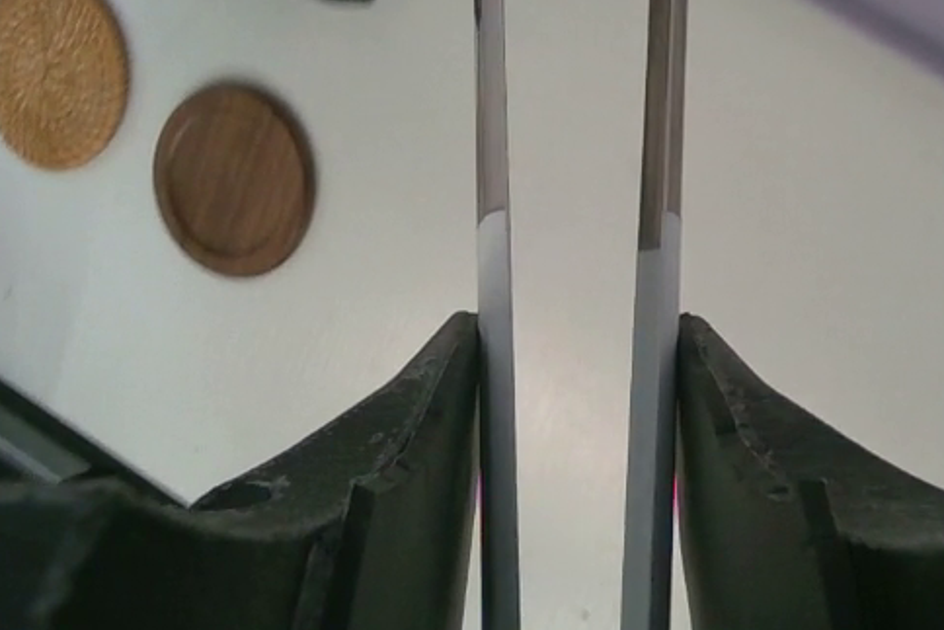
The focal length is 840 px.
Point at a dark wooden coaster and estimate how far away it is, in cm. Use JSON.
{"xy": [229, 160], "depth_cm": 38.7}
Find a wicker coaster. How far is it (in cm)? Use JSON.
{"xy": [51, 63], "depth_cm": 41.5}
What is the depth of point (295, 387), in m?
0.397
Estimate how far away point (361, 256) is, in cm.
37.6
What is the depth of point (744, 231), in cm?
31.8
